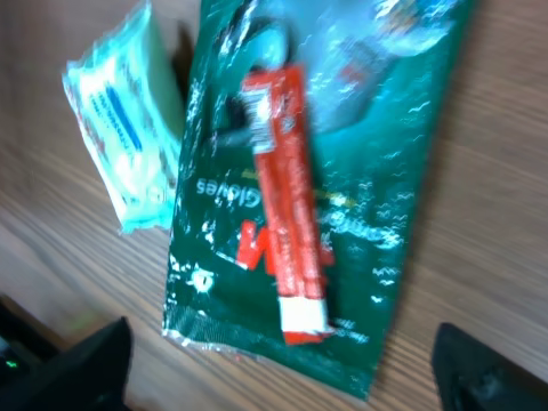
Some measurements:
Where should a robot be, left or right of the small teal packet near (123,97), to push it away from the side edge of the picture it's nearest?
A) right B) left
B) left
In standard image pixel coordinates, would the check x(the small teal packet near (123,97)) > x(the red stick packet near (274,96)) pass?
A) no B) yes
A) no
